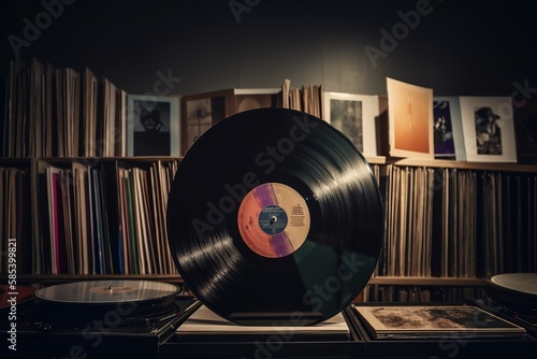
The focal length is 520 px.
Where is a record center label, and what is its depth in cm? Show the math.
Position in the image: (273, 219)
Opposite edges: (266, 183), (280, 256)
Apparent span = sqrt((280 - 266)^2 + (256 - 183)^2) = 74 px
True span: about 10.4 cm
Depth = focal length * true span / apparent span = 520 * 10.4 / 74 = 73.1 cm
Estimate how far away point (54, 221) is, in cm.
103.0
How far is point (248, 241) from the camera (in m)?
0.720
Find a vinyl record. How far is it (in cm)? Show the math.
Position in the image: (275, 218)
Opposite edges: (217, 124), (333, 315)
Apparent span = sqrt((333 - 217)^2 + (315 - 124)^2) = 223 px
True span: about 30.4 cm
Depth = focal length * true span / apparent span = 520 * 30.4 / 223 = 70.9 cm
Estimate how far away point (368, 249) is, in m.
0.677
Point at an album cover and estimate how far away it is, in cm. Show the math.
Position in the image: (228, 327)
Opposite edges: (183, 325), (348, 329)
Apparent span = sqrt((348 - 183)^2 + (329 - 325)^2) = 165 px
True span: about 21.4 cm
Depth = focal length * true span / apparent span = 520 * 21.4 / 165 = 67.4 cm
